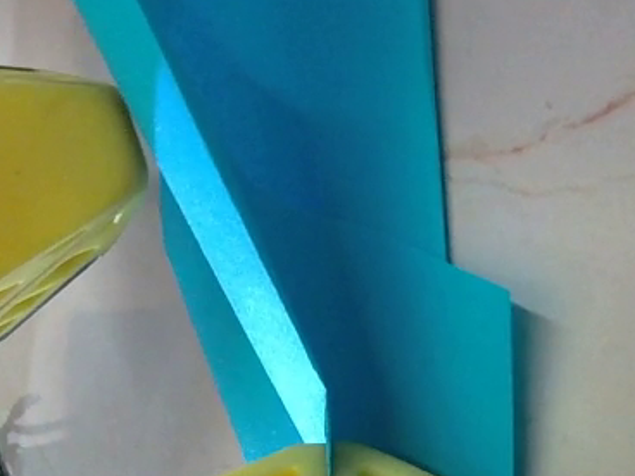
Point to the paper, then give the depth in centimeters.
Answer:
[292, 81], 8.9 centimeters

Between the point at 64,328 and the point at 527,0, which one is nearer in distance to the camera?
the point at 527,0

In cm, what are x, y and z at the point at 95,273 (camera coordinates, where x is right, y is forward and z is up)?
(-7.2, 21.9, -1.1)

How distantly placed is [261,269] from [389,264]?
18 mm

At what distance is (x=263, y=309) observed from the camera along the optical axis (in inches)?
3.74

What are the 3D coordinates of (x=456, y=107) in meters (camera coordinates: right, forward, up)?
(0.017, 0.083, 0.016)

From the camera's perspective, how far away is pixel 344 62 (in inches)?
3.41

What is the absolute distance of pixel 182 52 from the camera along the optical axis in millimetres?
91

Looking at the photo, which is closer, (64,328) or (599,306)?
(599,306)

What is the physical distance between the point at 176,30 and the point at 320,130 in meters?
0.024

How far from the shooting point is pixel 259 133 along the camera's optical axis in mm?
91

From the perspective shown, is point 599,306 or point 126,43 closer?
point 599,306

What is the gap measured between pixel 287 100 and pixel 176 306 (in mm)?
85

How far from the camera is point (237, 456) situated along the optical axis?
0.458ft

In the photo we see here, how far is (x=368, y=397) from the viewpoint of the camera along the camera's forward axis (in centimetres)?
9.1

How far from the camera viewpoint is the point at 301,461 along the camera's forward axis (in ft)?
0.275

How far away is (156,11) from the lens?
0.296 ft
